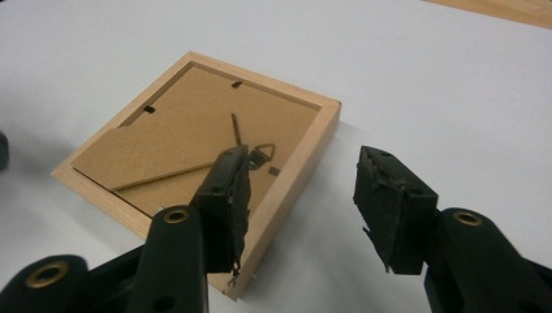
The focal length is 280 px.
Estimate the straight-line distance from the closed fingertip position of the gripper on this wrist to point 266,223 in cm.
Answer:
3.3

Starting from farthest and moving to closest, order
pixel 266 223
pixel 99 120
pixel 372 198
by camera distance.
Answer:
pixel 99 120
pixel 266 223
pixel 372 198

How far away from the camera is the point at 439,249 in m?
0.067

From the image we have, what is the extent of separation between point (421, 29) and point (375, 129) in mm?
129

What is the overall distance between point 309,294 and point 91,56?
28.1 centimetres

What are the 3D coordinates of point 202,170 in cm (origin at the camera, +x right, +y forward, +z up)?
(-3.9, 15.1, -0.7)

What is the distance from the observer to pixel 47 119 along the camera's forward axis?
0.221 metres

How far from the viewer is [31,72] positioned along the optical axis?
0.847 ft

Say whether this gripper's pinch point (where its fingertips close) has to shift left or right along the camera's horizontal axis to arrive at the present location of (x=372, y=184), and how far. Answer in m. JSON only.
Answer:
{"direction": "right", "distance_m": 0.022}

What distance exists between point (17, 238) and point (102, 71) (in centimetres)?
15.2

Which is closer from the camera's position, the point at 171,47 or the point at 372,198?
the point at 372,198

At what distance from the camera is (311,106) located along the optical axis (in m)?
0.170

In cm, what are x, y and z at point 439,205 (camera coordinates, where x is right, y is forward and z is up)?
(9.3, 16.0, -2.8)

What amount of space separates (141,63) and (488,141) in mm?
279

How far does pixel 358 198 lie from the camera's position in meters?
0.110

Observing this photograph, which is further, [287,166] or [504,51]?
[504,51]

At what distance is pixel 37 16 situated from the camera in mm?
316

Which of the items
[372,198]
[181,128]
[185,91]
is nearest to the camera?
[372,198]

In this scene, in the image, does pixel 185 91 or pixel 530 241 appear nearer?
pixel 530 241

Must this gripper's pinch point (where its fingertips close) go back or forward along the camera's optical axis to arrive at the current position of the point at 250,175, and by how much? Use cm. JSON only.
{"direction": "forward", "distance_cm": 3.5}

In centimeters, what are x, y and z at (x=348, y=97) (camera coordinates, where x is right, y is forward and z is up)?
(5.5, 21.2, 4.4)

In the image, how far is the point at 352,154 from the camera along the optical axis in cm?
18.3

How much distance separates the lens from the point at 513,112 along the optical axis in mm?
193

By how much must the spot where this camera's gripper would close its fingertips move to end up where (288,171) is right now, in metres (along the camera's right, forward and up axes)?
(-0.002, 0.031, -0.001)

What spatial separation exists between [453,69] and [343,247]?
0.171 m

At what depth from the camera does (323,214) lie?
6.35 inches

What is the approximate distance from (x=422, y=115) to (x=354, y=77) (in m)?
0.059
